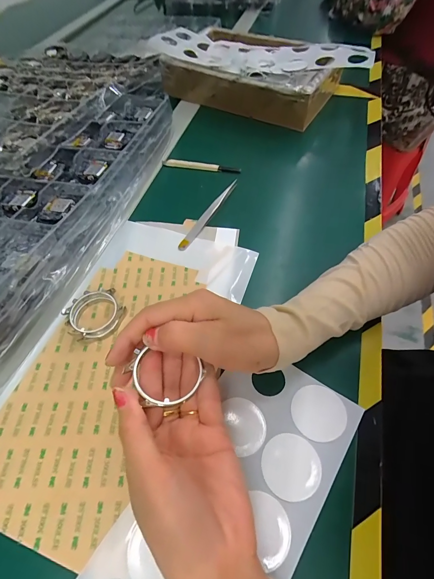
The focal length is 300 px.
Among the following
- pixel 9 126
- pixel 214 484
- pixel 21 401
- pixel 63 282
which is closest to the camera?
pixel 214 484

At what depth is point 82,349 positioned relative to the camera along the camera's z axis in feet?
0.925

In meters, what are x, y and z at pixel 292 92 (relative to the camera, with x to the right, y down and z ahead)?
(0.109, -0.284, 0.432)

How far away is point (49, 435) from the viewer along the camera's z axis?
0.243m

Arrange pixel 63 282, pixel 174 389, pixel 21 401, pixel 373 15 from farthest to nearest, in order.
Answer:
pixel 373 15
pixel 63 282
pixel 21 401
pixel 174 389

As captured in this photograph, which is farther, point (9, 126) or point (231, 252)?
point (9, 126)

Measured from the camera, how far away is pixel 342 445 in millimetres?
229

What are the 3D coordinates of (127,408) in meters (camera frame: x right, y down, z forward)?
(-0.052, 0.069, 0.175)

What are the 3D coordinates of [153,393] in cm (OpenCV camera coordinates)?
(-4.1, 6.8, 19.6)

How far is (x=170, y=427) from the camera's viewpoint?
0.199 metres

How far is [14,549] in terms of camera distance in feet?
0.671

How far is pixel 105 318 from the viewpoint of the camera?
29.7 centimetres

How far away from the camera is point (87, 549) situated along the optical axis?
0.202 metres

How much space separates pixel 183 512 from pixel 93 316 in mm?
203

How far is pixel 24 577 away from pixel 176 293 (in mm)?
232

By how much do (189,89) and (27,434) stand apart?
555 mm

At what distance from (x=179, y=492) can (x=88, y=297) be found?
8.05 inches

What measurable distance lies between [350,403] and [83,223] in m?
0.322

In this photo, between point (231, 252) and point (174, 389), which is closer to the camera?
point (174, 389)

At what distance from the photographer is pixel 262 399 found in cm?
25.0

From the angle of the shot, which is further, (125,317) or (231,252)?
(231,252)

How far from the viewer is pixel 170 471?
0.161 meters

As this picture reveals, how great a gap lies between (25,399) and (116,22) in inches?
39.93
